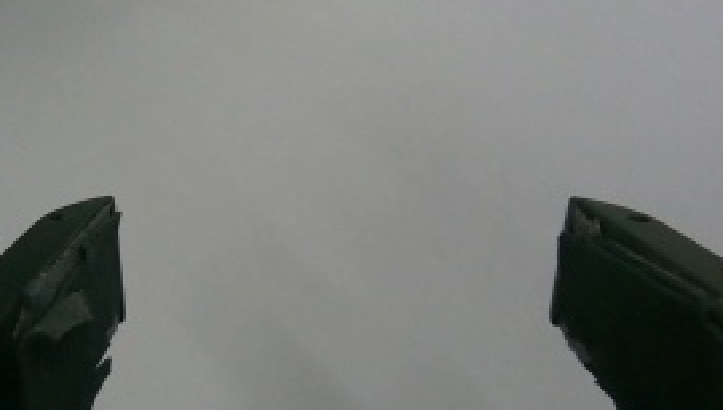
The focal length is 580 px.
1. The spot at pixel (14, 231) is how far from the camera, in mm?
200 mm
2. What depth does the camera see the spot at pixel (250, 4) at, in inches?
11.1 in
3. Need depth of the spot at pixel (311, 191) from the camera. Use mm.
216 mm
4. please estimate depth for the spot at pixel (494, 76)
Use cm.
25.7 cm
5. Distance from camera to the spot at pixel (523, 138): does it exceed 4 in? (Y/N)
Y
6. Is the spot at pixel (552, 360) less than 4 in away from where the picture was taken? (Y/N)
N
